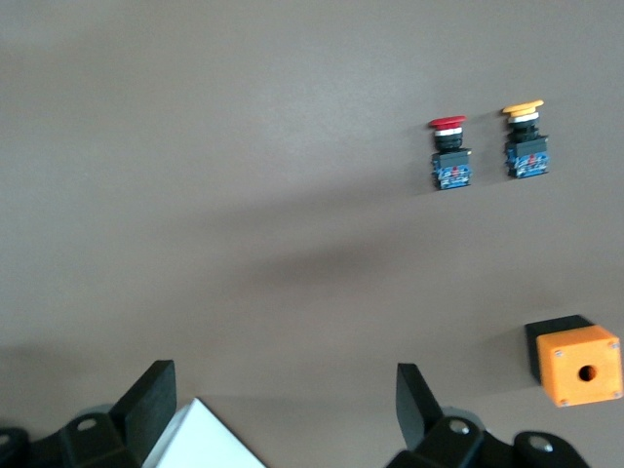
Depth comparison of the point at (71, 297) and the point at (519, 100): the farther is the point at (71, 297).
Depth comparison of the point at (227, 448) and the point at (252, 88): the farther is the point at (227, 448).
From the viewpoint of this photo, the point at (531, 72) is 41.9 centimetres away.
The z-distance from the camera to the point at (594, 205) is 44.7 centimetres.
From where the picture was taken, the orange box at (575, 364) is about 42.7 centimetres away.
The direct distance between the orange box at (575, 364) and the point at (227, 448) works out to 44.7 centimetres.
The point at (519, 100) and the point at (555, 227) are 15.9 centimetres apart.
